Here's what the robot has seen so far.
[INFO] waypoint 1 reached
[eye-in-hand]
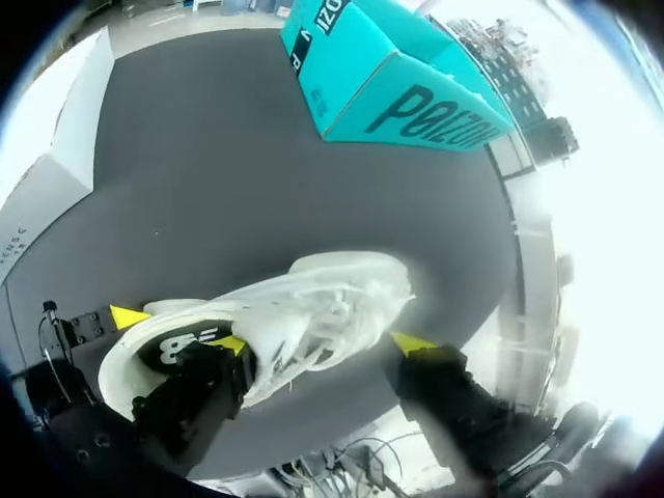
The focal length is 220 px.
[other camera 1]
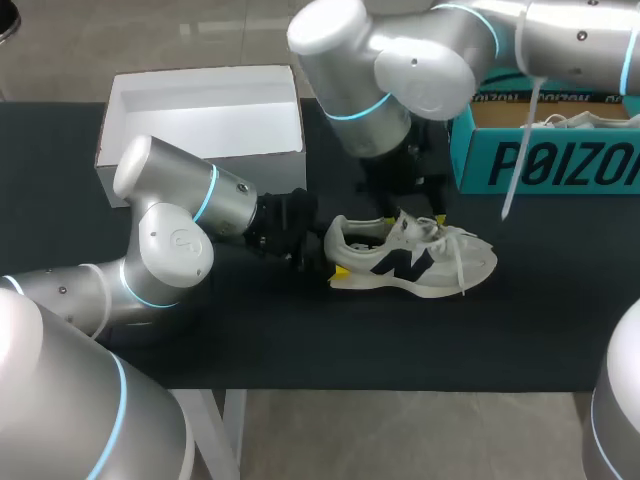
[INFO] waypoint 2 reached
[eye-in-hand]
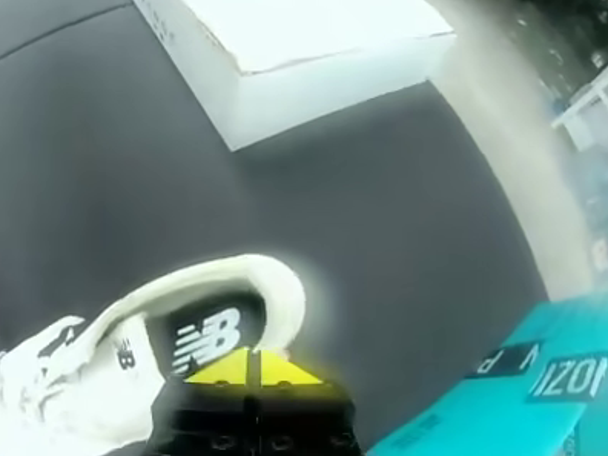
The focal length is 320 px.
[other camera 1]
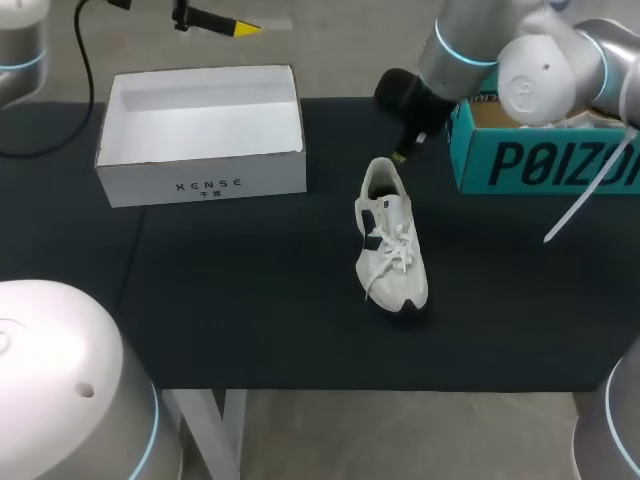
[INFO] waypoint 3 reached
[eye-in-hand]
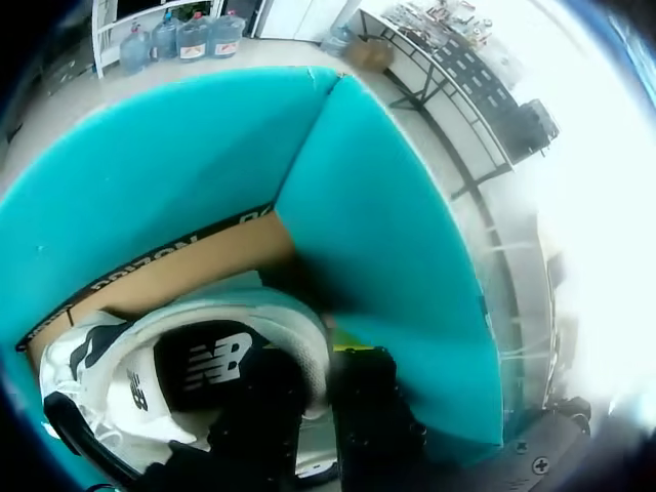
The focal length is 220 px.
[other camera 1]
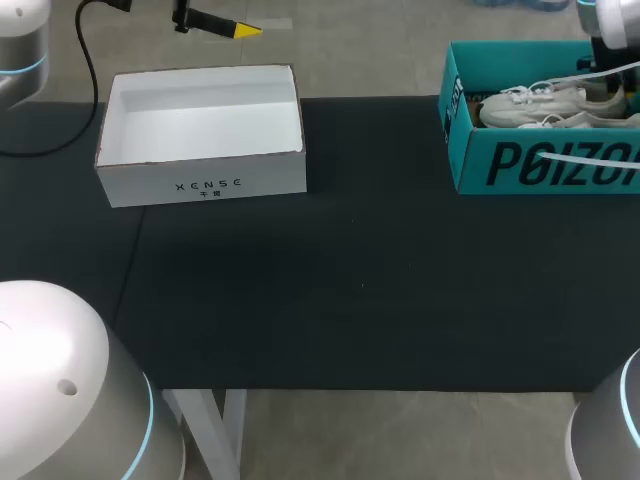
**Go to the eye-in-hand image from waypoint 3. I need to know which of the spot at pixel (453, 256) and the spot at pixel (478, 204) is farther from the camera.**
Between the spot at pixel (453, 256) and the spot at pixel (478, 204), the more distant from the lens is the spot at pixel (478, 204).

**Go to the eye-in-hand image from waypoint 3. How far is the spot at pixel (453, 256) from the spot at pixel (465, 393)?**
The straight-line distance between the spot at pixel (453, 256) and the spot at pixel (465, 393) is 10.0 cm.

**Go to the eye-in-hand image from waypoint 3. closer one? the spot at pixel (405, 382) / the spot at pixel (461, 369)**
Of the spot at pixel (405, 382) and the spot at pixel (461, 369), the lower depth value goes to the spot at pixel (461, 369).

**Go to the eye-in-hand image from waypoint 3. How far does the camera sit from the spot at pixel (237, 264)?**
The photo places the spot at pixel (237, 264) at a depth of 17.8 cm.

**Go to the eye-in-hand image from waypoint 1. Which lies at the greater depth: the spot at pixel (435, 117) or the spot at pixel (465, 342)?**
Comparing how far the spot at pixel (435, 117) and the spot at pixel (465, 342) are from the camera, the farther is the spot at pixel (465, 342).

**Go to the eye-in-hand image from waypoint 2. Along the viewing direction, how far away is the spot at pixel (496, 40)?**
The camera sees the spot at pixel (496, 40) at a depth of 211.3 cm.

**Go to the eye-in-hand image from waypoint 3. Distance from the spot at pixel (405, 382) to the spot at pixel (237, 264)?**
The distance separating the spot at pixel (237, 264) and the spot at pixel (405, 382) is roughly 17.6 cm.

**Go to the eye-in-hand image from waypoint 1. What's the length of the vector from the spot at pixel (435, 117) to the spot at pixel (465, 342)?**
As the crow flies, the spot at pixel (435, 117) to the spot at pixel (465, 342) is 40.0 cm.

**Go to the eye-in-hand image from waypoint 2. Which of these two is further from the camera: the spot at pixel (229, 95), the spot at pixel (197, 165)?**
In terms of distance to the camera, between the spot at pixel (229, 95) and the spot at pixel (197, 165) the larger belongs to the spot at pixel (197, 165).

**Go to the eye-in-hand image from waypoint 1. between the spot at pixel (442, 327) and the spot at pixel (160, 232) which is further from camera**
Of the pair the spot at pixel (442, 327) and the spot at pixel (160, 232), the one farther out is the spot at pixel (442, 327).

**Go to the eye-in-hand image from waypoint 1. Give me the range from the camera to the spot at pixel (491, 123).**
The spot at pixel (491, 123) has a depth from the camera of 24.9 cm.

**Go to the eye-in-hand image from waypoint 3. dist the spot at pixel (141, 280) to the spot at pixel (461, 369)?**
As the crow flies, the spot at pixel (141, 280) to the spot at pixel (461, 369) is 24.5 cm.

